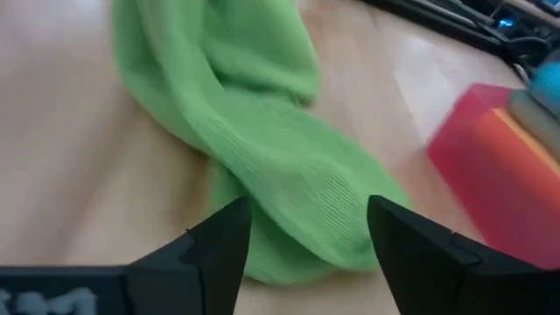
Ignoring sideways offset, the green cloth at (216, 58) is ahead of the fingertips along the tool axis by 4.7 in.
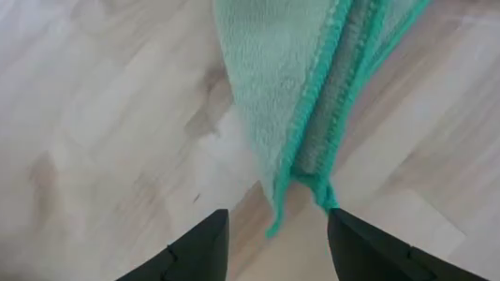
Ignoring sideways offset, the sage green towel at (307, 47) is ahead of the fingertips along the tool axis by 2.4 in.
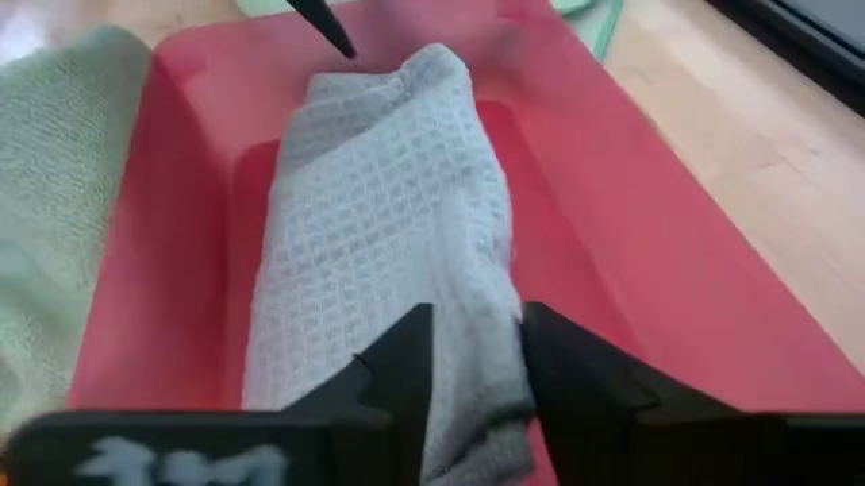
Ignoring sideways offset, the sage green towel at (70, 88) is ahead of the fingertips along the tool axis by 2.1 in.
